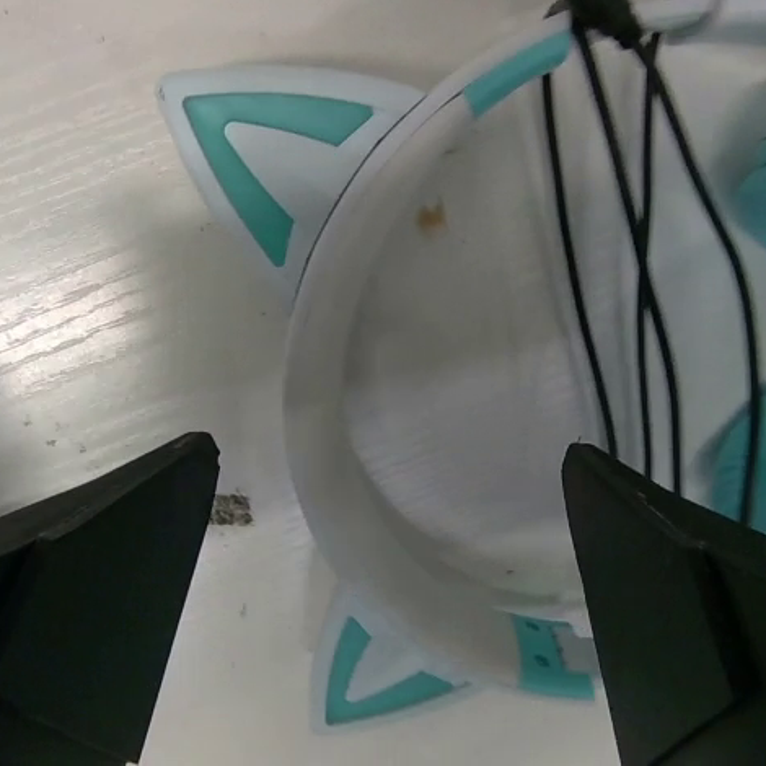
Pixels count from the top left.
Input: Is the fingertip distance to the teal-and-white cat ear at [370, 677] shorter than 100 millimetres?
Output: Yes
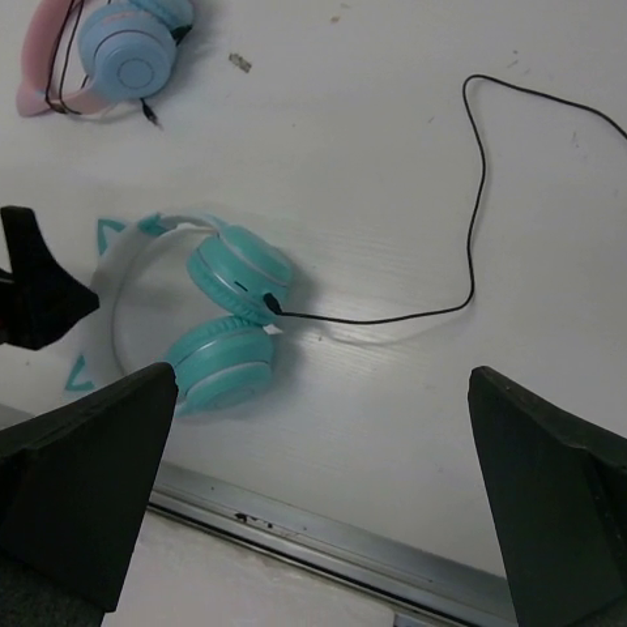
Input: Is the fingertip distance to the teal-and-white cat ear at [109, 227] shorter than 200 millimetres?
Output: No
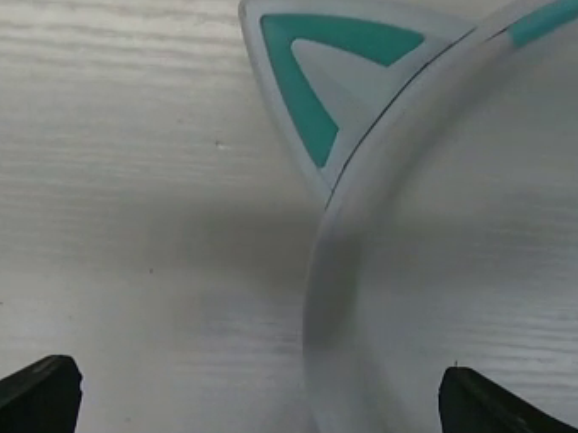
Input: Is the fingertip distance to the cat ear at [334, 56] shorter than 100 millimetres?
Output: Yes
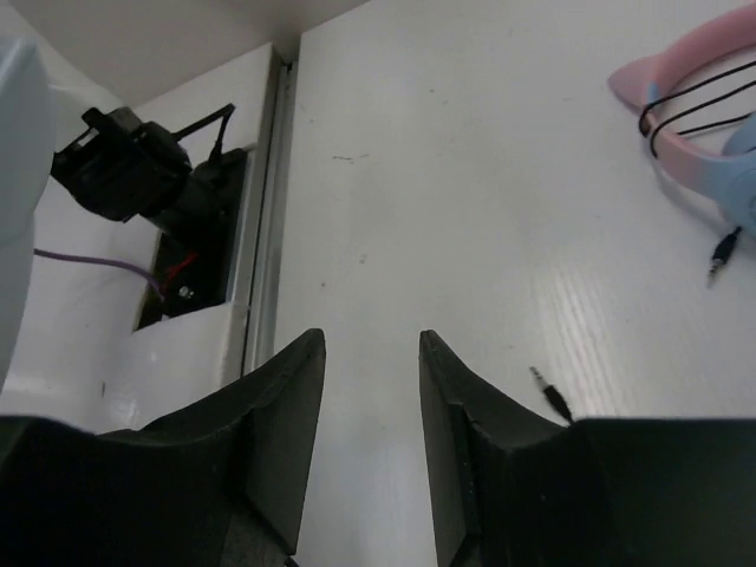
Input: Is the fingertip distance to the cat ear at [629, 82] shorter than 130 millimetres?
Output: No
